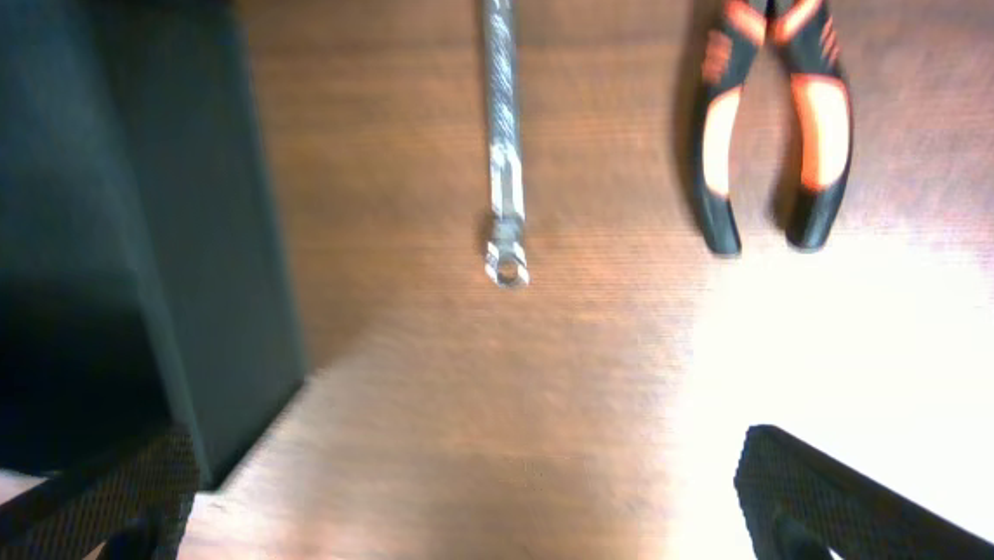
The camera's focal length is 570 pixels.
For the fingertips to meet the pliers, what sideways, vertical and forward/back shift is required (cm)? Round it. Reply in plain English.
The hand-frame displacement from the fingertips to the pliers is 11 centimetres right, 6 centimetres up and 13 centimetres forward.
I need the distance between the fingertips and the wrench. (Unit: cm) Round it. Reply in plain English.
The distance separating the wrench from the fingertips is 16 centimetres.
